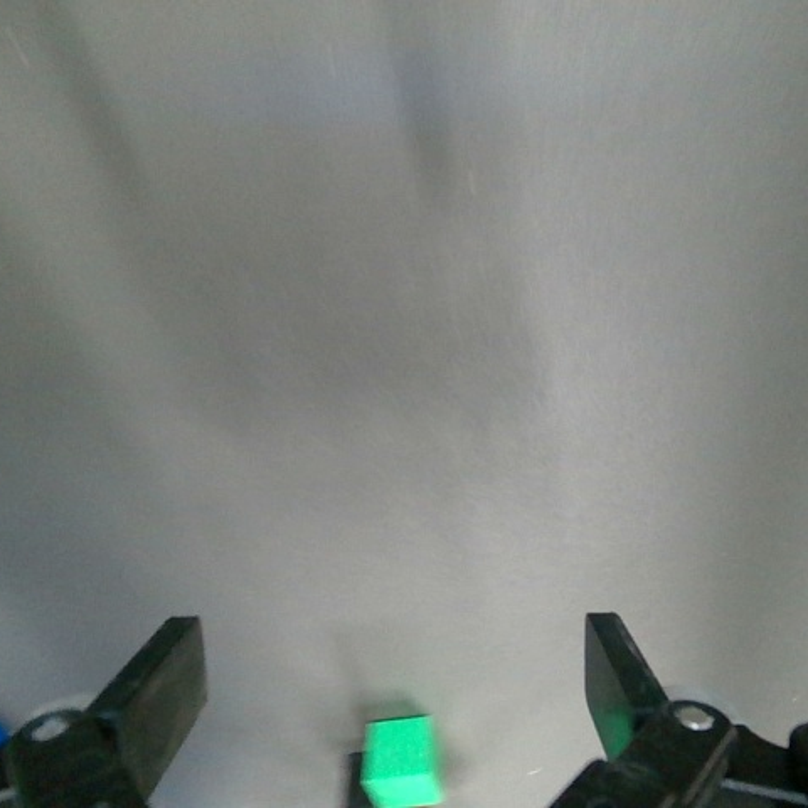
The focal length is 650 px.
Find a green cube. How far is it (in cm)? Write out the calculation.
Pixel: (399, 758)
Opposite edges: (363, 765), (438, 759)
Size in the image = sqrt((438 - 363)**2 + (765 - 759)**2) = 75 px
Real size ~ 4.3 cm
Distance = focal length * real size / size in the image = 650 * 4.3 / 75 = 37.3 cm
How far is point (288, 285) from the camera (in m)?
0.232
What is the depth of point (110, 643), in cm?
34.8
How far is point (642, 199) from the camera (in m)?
0.215
